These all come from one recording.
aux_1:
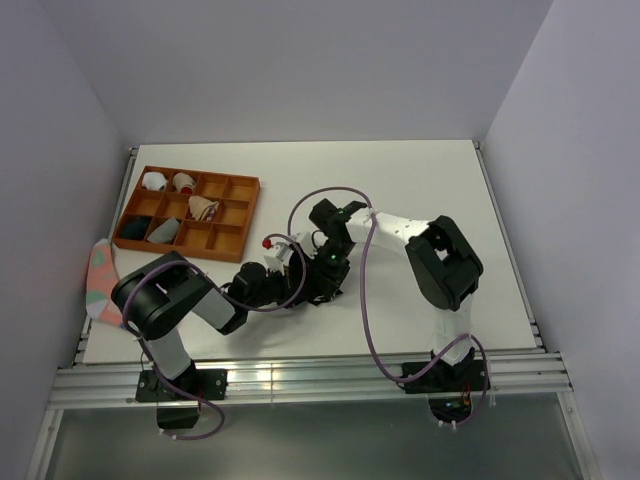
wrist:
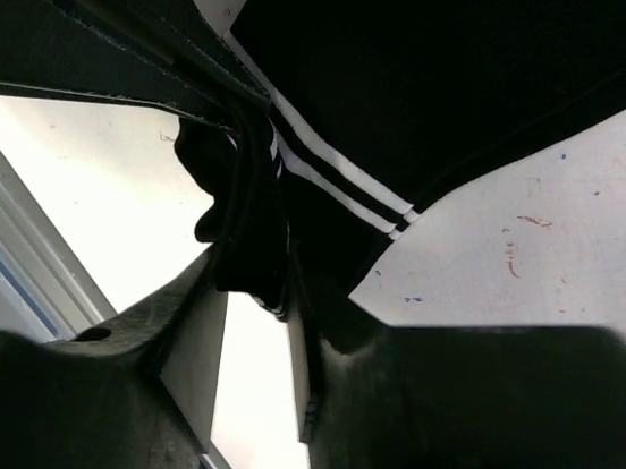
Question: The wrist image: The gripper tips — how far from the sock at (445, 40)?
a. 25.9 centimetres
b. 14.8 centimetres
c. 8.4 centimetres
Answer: c. 8.4 centimetres

